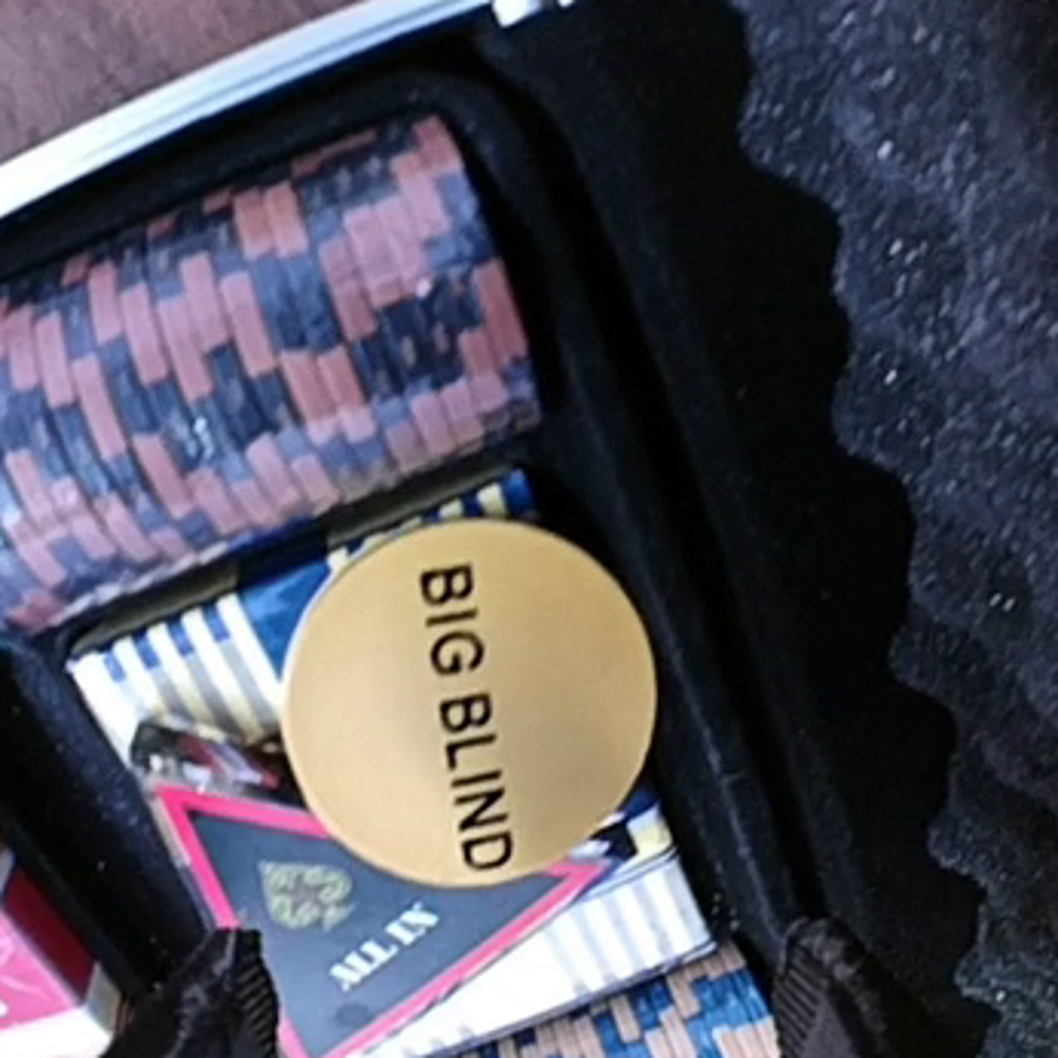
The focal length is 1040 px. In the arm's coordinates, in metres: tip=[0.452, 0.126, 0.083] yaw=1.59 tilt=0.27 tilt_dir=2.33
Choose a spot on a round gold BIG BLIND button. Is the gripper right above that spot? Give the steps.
Round gold BIG BLIND button: at (472, 701)
Where the gripper would land: (476, 805)
Error right in the image ≈ 0.000 m
Error up in the image ≈ 0.014 m
Image right, in the arm's axes = (cos(yaw), sin(yaw)) = (cos(1.59), sin(1.59)) = (-0.019, 1.000)
Image up, in the arm's axes = (-sin(yaw), cos(yaw)) = (-1.000, -0.019)
Move = error right × image right + error up × image up = 0.000 × (-0.019, 1.000) + 0.014 × (-1.000, -0.019) = (-0.014, 0.000) m
New position = tip + move = (0.452, 0.126) + (-0.014, 0.000) = (0.438, 0.126) m
Distance to move = √((-0.014)² + 0.000²) = 0.014 m
Lined up (within 0.02 m)? 0.014 < 0.02, so yes
